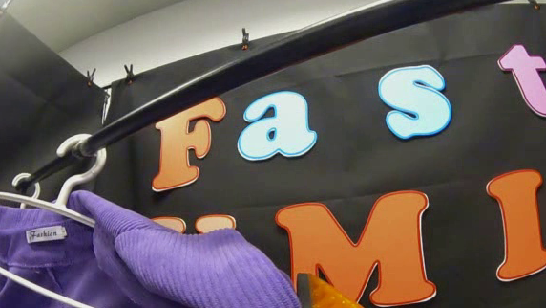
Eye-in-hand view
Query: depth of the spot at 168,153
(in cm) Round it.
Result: about 103 cm
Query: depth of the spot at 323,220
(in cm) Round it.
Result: about 76 cm
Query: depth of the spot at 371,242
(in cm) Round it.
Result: about 70 cm
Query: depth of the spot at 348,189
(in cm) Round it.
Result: about 77 cm
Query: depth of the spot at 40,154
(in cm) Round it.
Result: about 89 cm
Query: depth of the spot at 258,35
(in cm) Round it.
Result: about 121 cm
